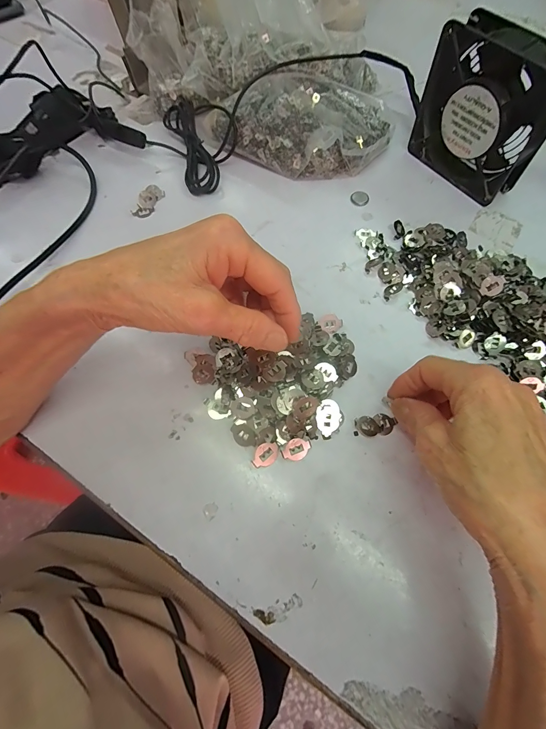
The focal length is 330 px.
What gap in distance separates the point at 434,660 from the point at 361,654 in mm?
41

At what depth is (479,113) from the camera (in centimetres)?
27.7

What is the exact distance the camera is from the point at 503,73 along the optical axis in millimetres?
265

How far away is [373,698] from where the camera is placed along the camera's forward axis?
0.621ft

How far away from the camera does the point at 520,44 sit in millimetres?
246

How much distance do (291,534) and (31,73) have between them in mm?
493

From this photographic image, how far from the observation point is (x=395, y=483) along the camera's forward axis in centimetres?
23.0

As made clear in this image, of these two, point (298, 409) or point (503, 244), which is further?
point (503, 244)

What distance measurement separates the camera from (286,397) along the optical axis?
0.802 ft

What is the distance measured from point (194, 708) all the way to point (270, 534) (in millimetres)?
213

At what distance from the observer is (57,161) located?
1.306 feet

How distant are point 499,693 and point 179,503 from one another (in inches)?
7.59

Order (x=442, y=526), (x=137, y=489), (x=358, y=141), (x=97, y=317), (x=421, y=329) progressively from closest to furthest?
(x=97, y=317)
(x=442, y=526)
(x=137, y=489)
(x=421, y=329)
(x=358, y=141)

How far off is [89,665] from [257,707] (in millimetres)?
195

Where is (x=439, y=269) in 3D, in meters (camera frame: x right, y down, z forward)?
(0.153, -0.087, 0.288)

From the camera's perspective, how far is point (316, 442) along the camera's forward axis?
0.24 metres

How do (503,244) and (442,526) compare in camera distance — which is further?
(503,244)

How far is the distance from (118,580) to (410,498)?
0.30 m

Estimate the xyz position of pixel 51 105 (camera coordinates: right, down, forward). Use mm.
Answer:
(-246, -292, 384)

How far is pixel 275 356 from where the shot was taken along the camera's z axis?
0.25 metres

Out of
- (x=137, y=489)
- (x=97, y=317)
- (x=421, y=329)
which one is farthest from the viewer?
(x=421, y=329)

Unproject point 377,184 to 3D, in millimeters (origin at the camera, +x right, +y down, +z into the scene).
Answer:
(117, -198, 347)

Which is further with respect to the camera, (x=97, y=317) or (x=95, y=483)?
(x=95, y=483)
